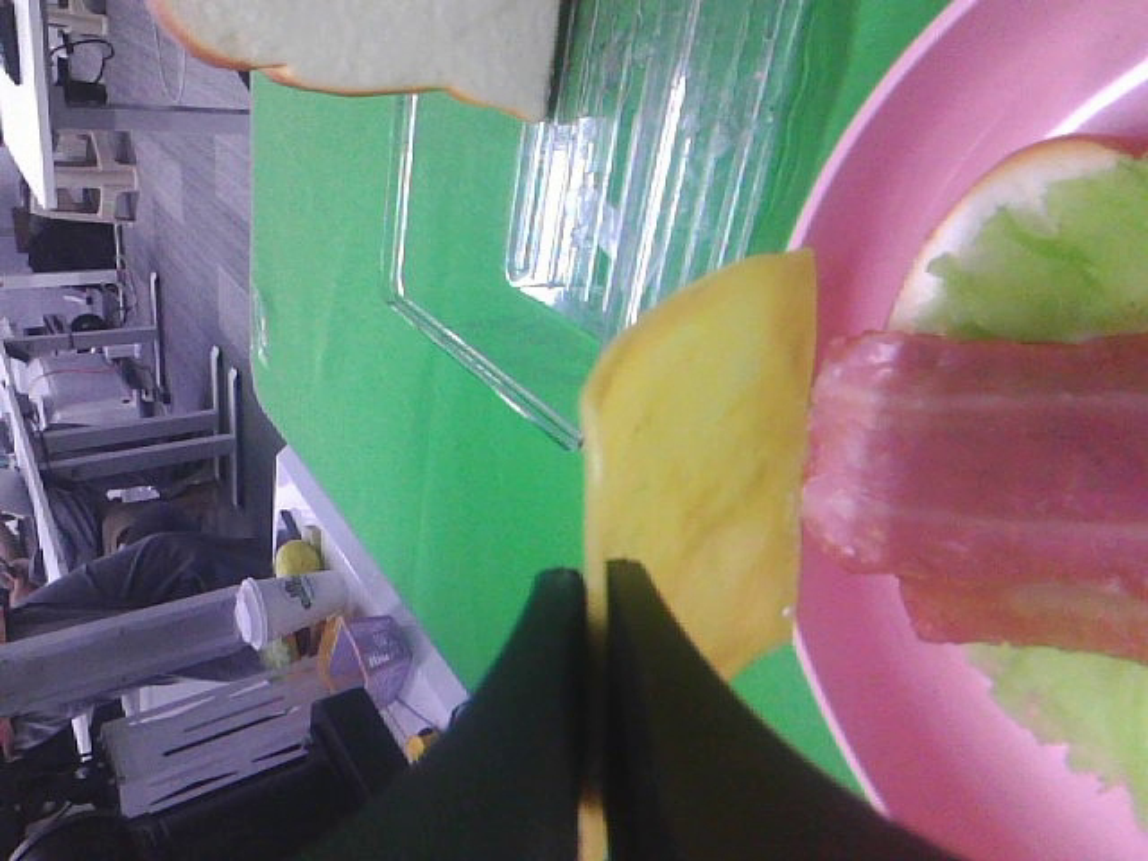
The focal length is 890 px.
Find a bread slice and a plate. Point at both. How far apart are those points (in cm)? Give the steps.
Bread slice: at (488, 52), depth: about 28.7 cm
Plate: at (1001, 76), depth: about 17.2 cm
Offset in the image plane: about 11.9 cm
Depth offset = 28.7 - 17.2 = 11.5 cm
Distance = sqrt(offset in the image plane^2 + depth offset^2) = sqrt(11.9^2 + 11.5^2) = 16.5 cm
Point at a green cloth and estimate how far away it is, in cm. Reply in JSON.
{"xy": [460, 497], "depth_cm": 41.1}
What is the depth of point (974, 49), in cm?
16.8
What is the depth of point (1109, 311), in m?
0.150
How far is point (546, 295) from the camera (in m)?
0.327
